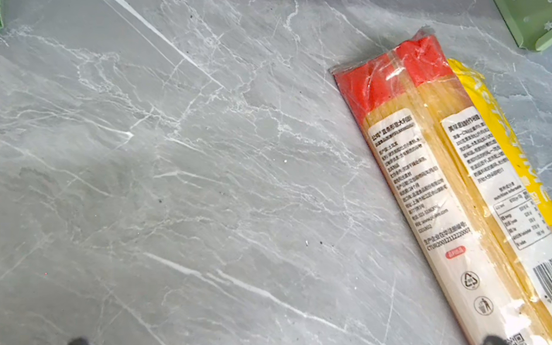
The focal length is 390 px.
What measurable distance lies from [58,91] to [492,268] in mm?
285

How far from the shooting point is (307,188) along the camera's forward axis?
268 mm

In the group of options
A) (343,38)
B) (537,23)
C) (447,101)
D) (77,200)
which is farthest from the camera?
(537,23)

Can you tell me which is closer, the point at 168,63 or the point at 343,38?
the point at 168,63

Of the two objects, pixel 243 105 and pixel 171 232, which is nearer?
pixel 171 232

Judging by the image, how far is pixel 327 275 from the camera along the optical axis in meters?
0.25

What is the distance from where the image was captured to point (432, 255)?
10.60 inches

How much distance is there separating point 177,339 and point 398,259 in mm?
150

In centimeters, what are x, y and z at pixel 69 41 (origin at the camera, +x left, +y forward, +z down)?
(12.8, 24.4, -7.7)

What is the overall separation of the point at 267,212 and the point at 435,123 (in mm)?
135

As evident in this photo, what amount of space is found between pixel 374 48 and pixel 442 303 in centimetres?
20.0

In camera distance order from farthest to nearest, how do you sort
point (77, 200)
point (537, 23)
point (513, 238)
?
1. point (537, 23)
2. point (513, 238)
3. point (77, 200)

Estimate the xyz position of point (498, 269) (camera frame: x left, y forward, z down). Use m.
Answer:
(-0.142, 0.253, 0.057)

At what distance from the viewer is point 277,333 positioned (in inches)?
9.05

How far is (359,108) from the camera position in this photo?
0.969 ft

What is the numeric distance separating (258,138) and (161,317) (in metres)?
0.12

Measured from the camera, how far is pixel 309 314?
240 millimetres

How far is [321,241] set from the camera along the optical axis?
0.26 meters

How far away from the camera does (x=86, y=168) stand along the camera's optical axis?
0.22m

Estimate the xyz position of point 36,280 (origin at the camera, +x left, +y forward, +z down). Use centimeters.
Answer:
(11.5, 19.9, 4.7)

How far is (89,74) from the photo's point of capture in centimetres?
24.2

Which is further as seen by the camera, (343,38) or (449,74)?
(343,38)

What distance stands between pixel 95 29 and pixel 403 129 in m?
0.22
